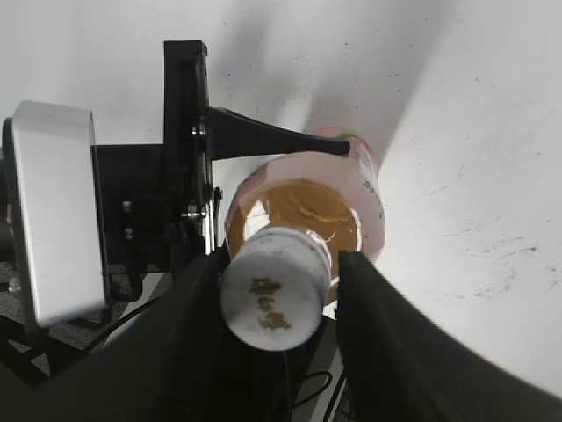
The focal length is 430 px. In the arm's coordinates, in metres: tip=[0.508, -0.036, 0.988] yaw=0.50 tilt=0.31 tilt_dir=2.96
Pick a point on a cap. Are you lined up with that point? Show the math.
Cap: pixel (273, 294)
Spot straight below the gripper: (279, 285)
Error right in the image ≈ 0.001 m
Error up in the image ≈ 0.002 m
Image right, in the arm's axes = (cos(yaw), sin(yaw)) = (cos(0.50), sin(0.50)) = (0.878, 0.479)
Image up, in the arm's axes = (-sin(yaw), cos(yaw)) = (-0.479, 0.878)
Move = error right × image right + error up × image up = 0.001 × (0.878, 0.479) + 0.002 × (-0.479, 0.878) = (0.000, 0.002) m
New position = tip + move = (0.508, -0.036) + (0.000, 0.002) = (0.508, -0.034) m
Length of the move = √(0.000² + 0.002²) = 0.002 m
Lined up (within 0.02 m)? 0.002 < 0.02, so yes
